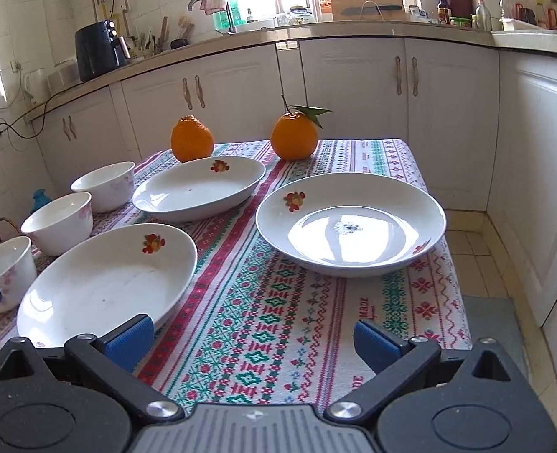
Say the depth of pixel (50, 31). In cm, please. 142.0
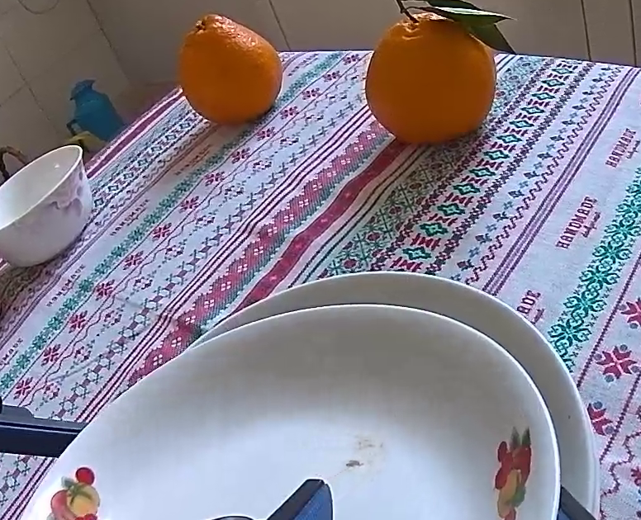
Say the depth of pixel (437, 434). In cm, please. 16.0
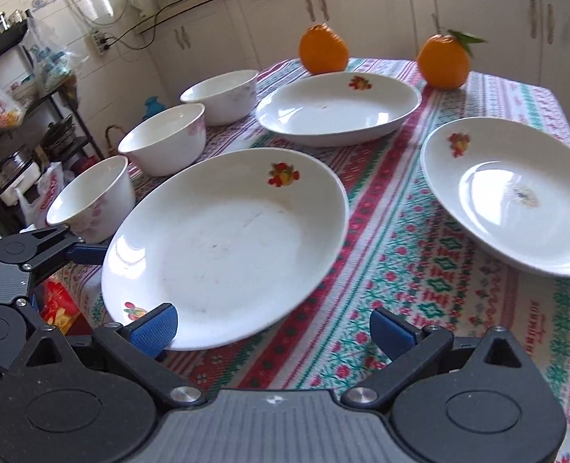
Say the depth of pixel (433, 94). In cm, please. 34.1
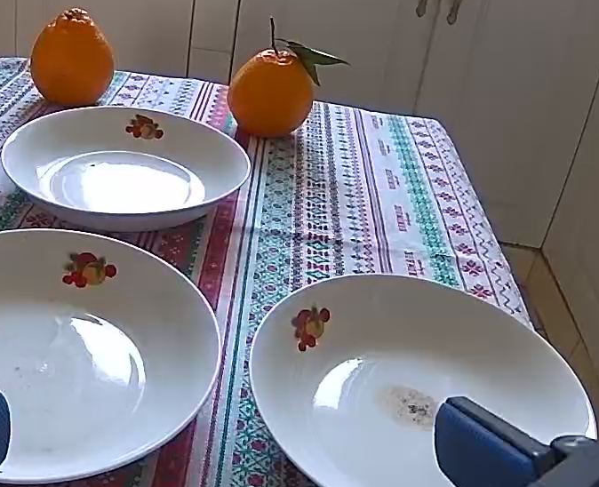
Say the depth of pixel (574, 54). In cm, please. 124.4
